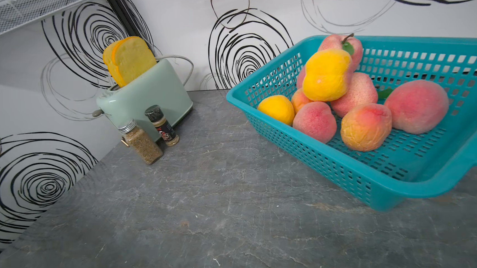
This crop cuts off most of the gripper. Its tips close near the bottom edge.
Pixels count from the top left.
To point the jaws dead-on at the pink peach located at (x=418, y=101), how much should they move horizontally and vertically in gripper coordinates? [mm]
253 millimeters right / 38 millimeters up.

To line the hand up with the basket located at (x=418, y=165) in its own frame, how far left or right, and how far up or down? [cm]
26.0 centimeters right / 4.1 centimeters down.

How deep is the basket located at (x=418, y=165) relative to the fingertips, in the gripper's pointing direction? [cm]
Roughly 17.6 centimeters.

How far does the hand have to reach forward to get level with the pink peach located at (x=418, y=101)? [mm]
Roughly 207 millimeters.

